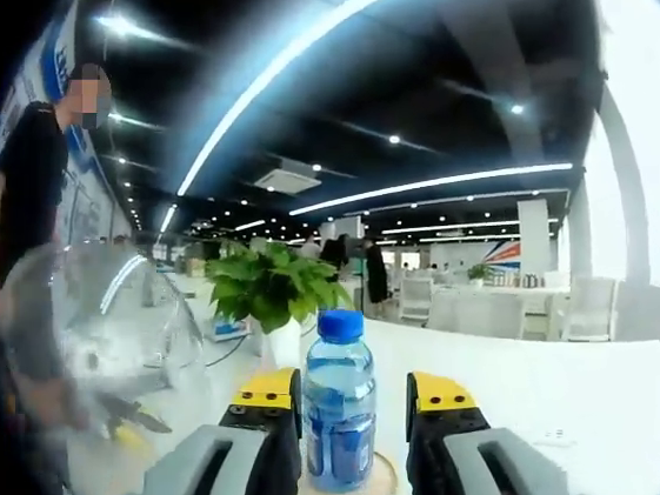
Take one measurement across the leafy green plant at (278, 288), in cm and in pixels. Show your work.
Physical span: about 20.6 cm
Edge pixels: (278, 243), (278, 327)
Apparent span = 327 - 243 = 84 px
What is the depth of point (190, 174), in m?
3.697
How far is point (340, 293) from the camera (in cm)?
67.1
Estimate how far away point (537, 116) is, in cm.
207.8
